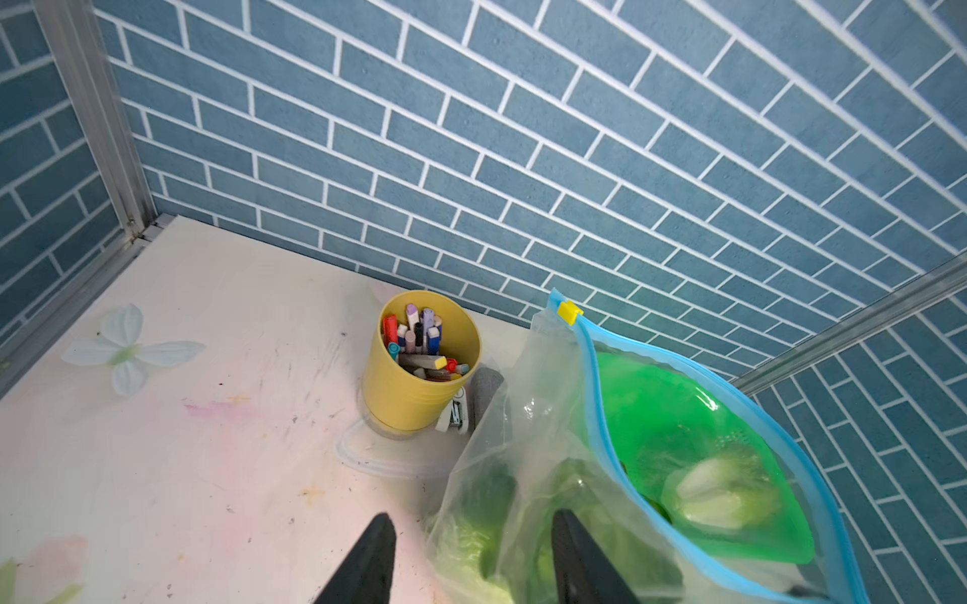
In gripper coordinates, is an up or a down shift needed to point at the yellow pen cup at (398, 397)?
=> down
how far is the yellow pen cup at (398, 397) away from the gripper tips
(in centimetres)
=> 27.0 cm
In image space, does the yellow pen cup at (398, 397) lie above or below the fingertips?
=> above
